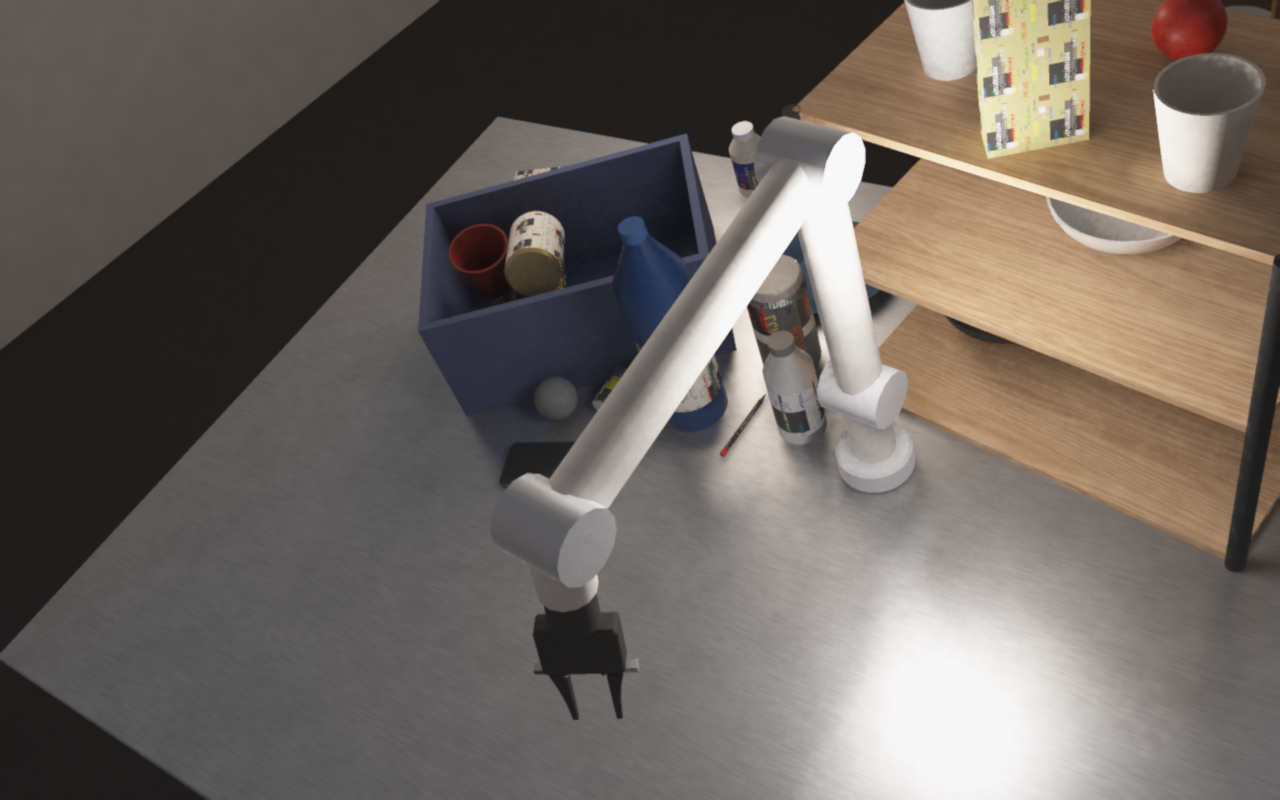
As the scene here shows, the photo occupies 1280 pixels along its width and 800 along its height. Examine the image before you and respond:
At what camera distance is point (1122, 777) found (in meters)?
1.129

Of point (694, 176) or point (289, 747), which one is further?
point (694, 176)

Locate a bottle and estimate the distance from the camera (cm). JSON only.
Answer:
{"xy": [744, 157], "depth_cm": 175.1}

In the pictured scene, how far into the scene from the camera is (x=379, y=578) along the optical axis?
4.979 feet

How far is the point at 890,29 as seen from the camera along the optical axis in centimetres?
125.9

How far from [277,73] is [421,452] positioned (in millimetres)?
2675

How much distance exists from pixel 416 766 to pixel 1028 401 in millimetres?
810

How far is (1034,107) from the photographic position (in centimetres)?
104.9

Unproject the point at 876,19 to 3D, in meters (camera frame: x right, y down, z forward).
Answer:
(0.681, -1.095, 3.503)

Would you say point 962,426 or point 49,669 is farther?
point 49,669

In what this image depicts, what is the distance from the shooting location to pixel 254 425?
1.766 metres

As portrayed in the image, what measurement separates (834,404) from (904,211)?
242 millimetres

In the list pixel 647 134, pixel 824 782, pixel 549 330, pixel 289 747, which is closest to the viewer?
pixel 824 782

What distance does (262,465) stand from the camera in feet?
5.600

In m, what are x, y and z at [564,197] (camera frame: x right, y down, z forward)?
(-0.106, -0.285, 1.714)

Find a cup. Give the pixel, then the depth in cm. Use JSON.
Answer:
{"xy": [481, 255], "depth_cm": 168.0}

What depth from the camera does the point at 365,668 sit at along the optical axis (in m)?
1.434

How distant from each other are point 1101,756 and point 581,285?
790mm

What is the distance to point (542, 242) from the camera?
1.568m
